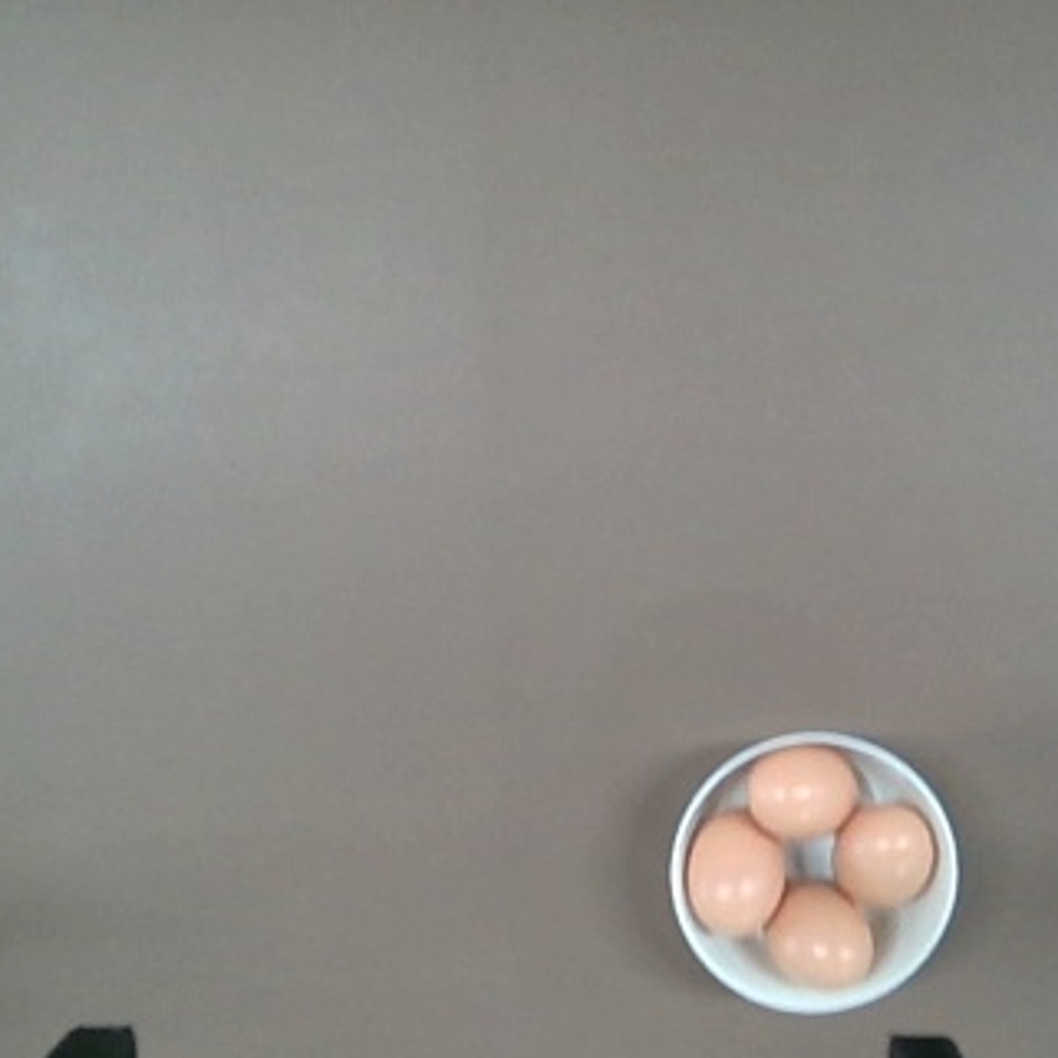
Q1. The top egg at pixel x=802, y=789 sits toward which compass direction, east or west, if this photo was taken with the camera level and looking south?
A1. west

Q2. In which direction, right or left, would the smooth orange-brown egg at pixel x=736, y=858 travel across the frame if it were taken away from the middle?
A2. right

